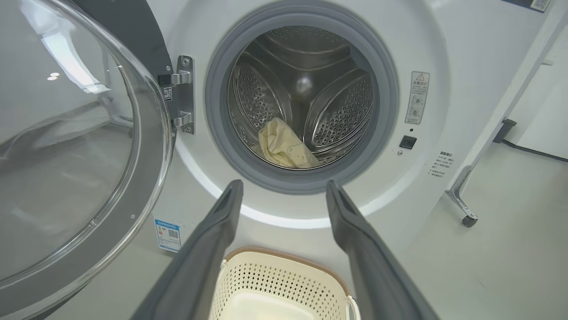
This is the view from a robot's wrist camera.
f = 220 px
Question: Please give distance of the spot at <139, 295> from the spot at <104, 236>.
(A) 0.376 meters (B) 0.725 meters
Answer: (A)

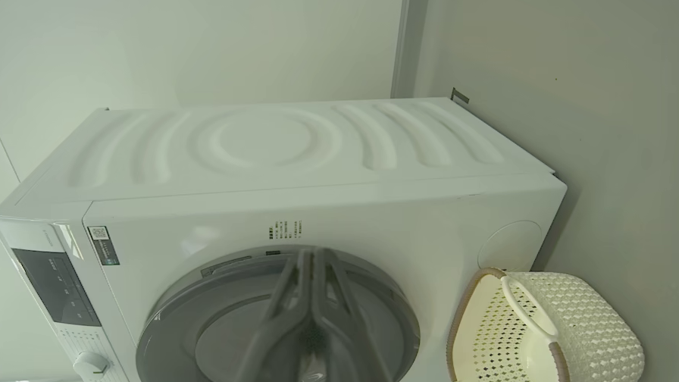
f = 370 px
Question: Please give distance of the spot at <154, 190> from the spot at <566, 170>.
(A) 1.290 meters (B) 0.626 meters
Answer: (B)

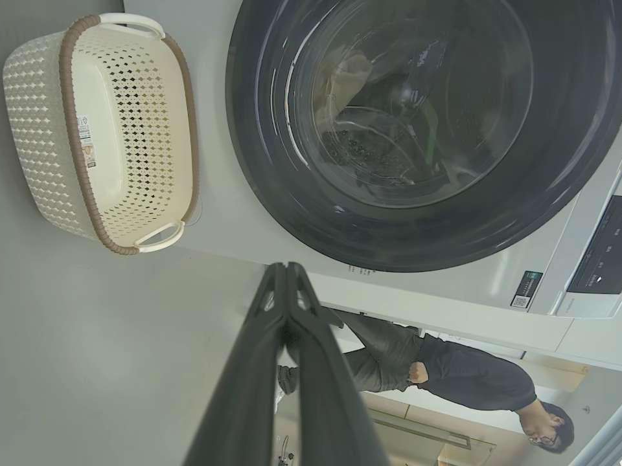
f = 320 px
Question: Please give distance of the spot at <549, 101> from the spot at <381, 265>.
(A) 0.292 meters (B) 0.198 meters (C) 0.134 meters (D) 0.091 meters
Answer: (A)

